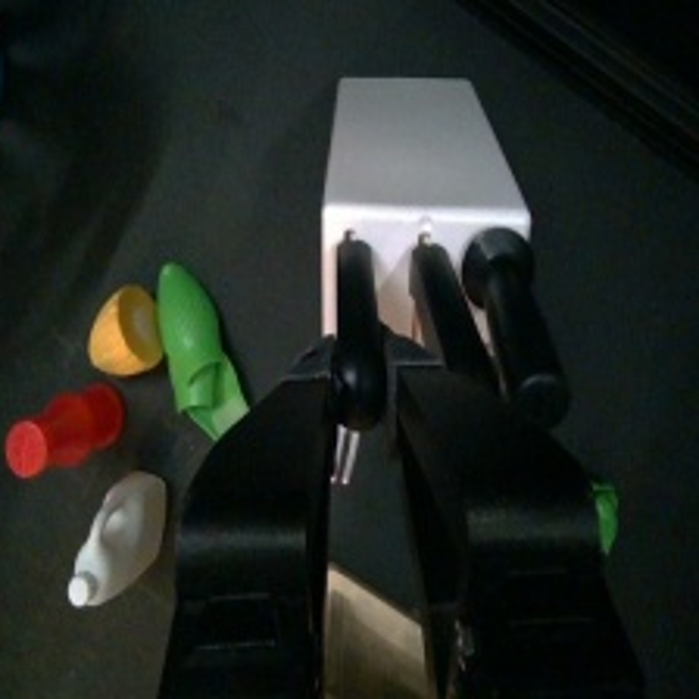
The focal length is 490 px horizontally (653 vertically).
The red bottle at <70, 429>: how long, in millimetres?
about 72 millimeters

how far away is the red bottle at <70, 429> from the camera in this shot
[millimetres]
about 260 millimeters

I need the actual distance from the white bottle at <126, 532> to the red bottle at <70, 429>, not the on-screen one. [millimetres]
about 52 millimeters

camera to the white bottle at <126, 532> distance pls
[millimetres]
about 266 millimeters

